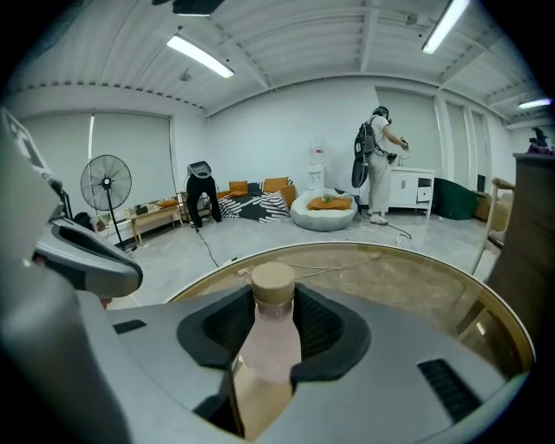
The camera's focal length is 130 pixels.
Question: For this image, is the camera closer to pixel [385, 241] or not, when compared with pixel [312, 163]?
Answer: yes

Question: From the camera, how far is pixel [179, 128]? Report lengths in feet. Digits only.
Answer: 7.2

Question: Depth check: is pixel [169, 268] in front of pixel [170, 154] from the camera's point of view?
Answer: yes

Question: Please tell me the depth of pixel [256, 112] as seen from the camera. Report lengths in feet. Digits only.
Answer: 7.8

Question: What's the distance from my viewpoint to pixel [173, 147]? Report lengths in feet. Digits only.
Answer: 7.3

